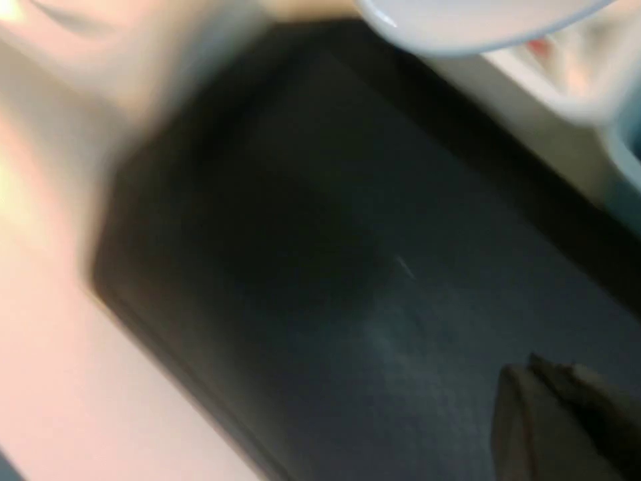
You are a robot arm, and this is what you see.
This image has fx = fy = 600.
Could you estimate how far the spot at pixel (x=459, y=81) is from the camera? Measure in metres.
Approx. 0.451 m.
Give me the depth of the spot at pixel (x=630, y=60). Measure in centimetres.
Approx. 40.4 cm.
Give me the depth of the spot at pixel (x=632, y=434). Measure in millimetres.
Approx. 87 mm.
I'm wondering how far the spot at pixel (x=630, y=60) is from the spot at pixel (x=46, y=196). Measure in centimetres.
Approx. 41.7 cm.
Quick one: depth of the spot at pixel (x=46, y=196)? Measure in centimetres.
Approx. 44.7 cm.
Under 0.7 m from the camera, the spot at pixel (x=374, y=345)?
Yes.
